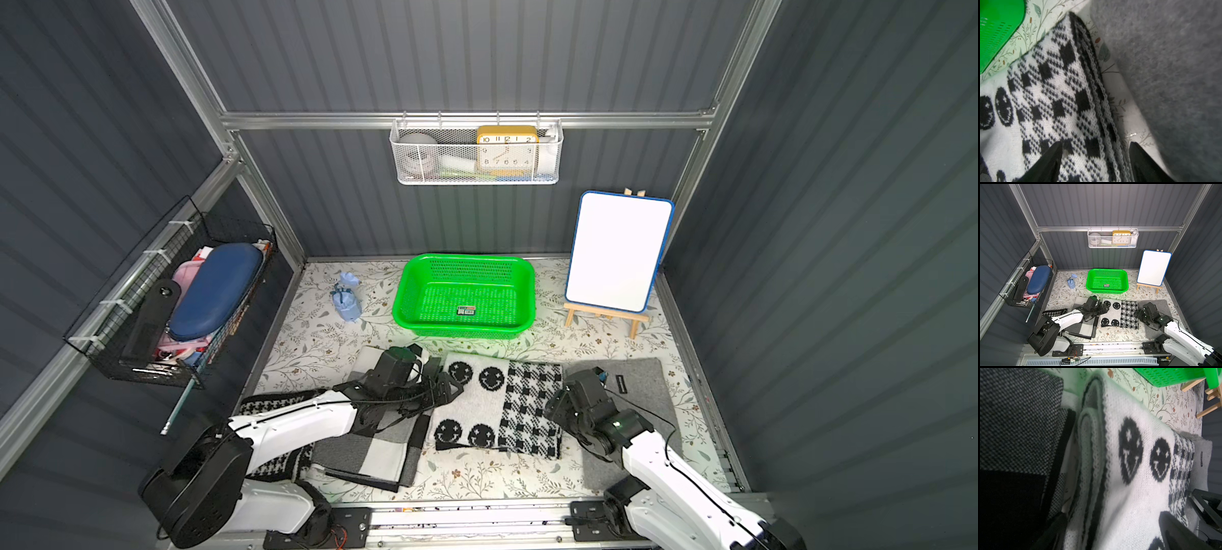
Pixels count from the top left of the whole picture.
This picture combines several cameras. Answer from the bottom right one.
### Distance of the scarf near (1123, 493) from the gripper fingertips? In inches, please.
1 in

